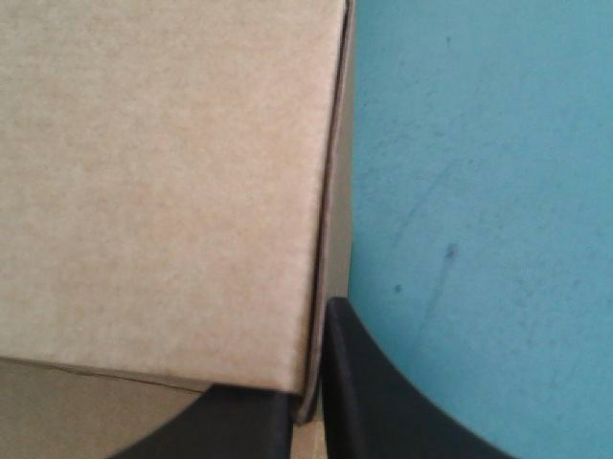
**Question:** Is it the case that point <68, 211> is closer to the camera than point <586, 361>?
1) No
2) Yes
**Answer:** 2

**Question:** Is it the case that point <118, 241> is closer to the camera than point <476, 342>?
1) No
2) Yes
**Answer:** 2

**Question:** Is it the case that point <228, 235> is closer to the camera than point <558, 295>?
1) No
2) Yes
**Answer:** 2

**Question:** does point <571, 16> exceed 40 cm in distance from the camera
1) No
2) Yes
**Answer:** 1

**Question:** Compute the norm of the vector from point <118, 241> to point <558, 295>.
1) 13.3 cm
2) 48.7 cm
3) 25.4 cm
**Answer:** 3

